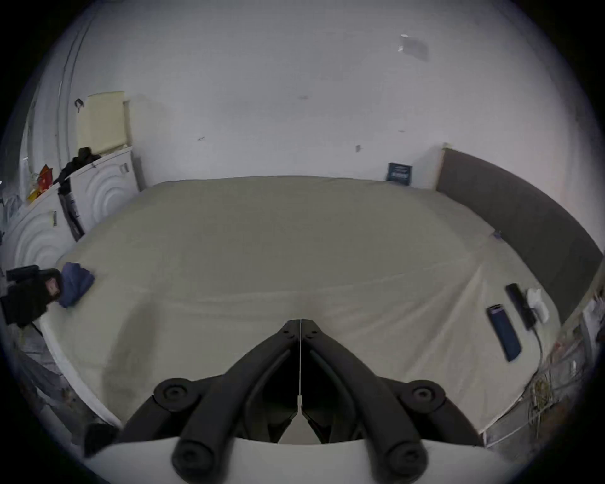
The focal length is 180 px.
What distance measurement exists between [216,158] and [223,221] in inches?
28.85

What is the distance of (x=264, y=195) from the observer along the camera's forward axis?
70.9cm

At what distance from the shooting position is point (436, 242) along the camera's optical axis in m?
0.443

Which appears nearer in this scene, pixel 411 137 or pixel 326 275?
pixel 326 275

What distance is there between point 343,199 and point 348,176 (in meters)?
0.457

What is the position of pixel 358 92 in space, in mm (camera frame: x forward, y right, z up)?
(749, 318, 847)

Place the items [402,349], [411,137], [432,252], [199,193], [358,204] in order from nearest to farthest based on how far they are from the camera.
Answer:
[402,349]
[432,252]
[358,204]
[199,193]
[411,137]

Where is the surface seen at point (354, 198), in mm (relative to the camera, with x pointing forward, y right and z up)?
(696, 213, 178)

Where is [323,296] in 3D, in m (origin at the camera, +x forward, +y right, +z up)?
(0.308, 0.036, -0.096)

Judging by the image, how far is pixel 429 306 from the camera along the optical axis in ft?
0.910

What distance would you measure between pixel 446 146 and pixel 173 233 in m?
1.513

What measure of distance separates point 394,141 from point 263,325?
116.9cm

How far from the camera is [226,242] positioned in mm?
429

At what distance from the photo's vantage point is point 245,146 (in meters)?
0.948

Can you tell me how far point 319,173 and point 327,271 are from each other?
2.751ft

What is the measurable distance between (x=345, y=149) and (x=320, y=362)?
110.3cm

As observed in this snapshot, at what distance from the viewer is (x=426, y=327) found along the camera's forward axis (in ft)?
0.797

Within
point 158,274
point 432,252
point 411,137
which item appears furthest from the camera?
point 411,137

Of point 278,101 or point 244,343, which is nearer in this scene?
point 244,343

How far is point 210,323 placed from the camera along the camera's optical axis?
0.820 feet

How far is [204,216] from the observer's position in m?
0.547

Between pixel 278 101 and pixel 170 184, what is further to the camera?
pixel 170 184

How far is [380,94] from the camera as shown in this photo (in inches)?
29.05
